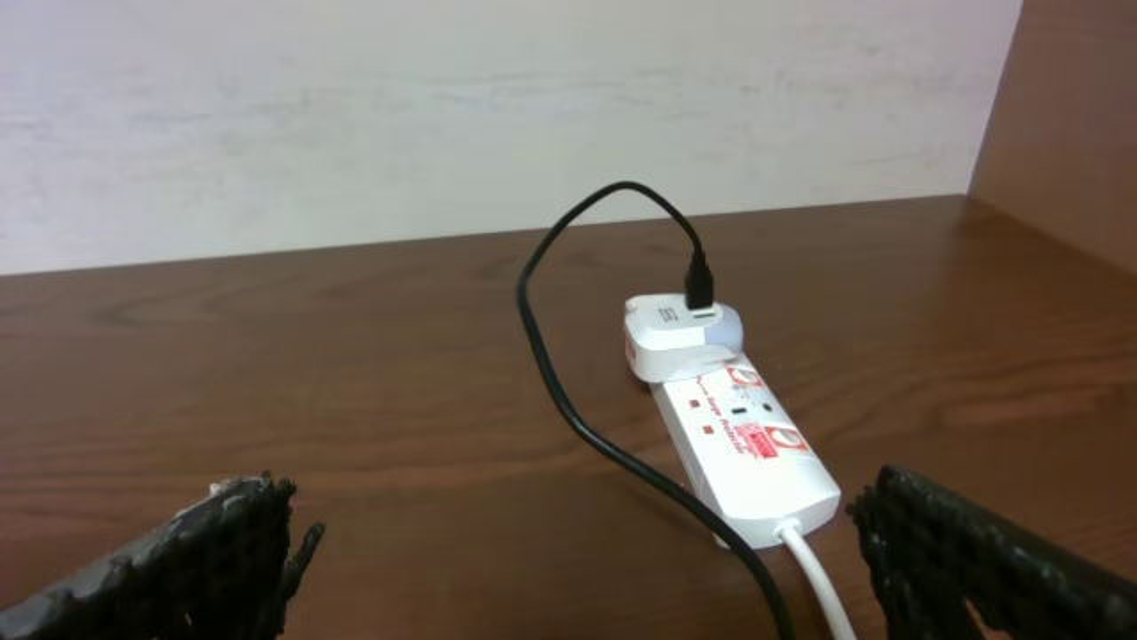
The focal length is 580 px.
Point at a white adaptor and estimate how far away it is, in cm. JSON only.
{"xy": [759, 479], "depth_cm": 28.1}
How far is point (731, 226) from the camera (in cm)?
60.8
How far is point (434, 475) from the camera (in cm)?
32.6
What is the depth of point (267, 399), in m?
0.392
